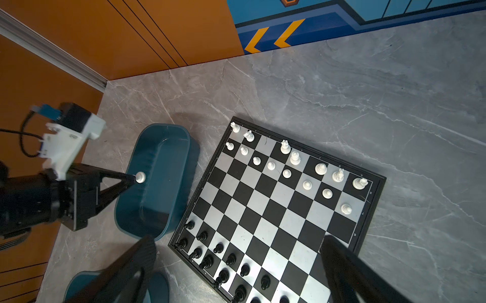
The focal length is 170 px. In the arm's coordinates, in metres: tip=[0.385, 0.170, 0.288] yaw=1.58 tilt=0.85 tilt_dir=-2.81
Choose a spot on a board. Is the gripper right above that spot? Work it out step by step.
Board: pixel (270, 220)
Going straight down, the gripper lands at: (281, 218)
Error right in the image ≈ -0.019 m
Error up in the image ≈ -0.003 m
Image right, in the arm's axes = (cos(yaw), sin(yaw)) = (cos(1.58), sin(1.58)) = (-0.009, 1.000)
Image up, in the arm's axes = (-sin(yaw), cos(yaw)) = (-1.000, -0.009)
Move = error right · image right + error up · image up = -0.019 · (-0.009, 1.000) + (-0.003) · (-1.000, -0.009) = (0.003, -0.019) m
New position = tip + move = (0.385, 0.170) + (0.003, -0.019) = (0.388, 0.151) m
Length of the move = √(0.003² + (-0.019)²) = 0.019 m
Lined up (within 0.02 m)? 0.019 < 0.02, so yes
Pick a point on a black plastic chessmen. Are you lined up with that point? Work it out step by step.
Black plastic chessmen: pixel (265, 279)
Going straight down, the gripper lands at: (281, 218)
Error right in the image ≈ -0.033 m
Error up in the image ≈ -0.093 m
Image right, in the arm's axes = (cos(yaw), sin(yaw)) = (cos(1.58), sin(1.58)) = (-0.009, 1.000)
Image up, in the arm's axes = (-sin(yaw), cos(yaw)) = (-1.000, -0.009)
Move = error right · image right + error up · image up = -0.033 · (-0.009, 1.000) + (-0.093) · (-1.000, -0.009) = (0.093, -0.032) m
New position = tip + move = (0.385, 0.170) + (0.093, -0.032) = (0.478, 0.138) m
Length of the move = √(0.093² + (-0.032)²) = 0.098 m
Lined up (within 0.02 m)? 0.098 ≥ 0.02, so no
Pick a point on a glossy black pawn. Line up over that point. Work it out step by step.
Glossy black pawn: pixel (245, 268)
Going straight down, the gripper lands at: (281, 218)
Error right in the image ≈ -0.070 m
Error up in the image ≈ -0.080 m
Image right, in the arm's axes = (cos(yaw), sin(yaw)) = (cos(1.58), sin(1.58)) = (-0.009, 1.000)
Image up, in the arm's axes = (-sin(yaw), cos(yaw)) = (-1.000, -0.009)
Move = error right · image right + error up · image up = -0.070 · (-0.009, 1.000) + (-0.080) · (-1.000, -0.009) = (0.081, -0.069) m
New position = tip + move = (0.385, 0.170) + (0.081, -0.069) = (0.466, 0.101) m
Length of the move = √(0.081² + (-0.069)²) = 0.106 m
Already lined up (within 0.02 m)? 0.106 ≥ 0.02, so no
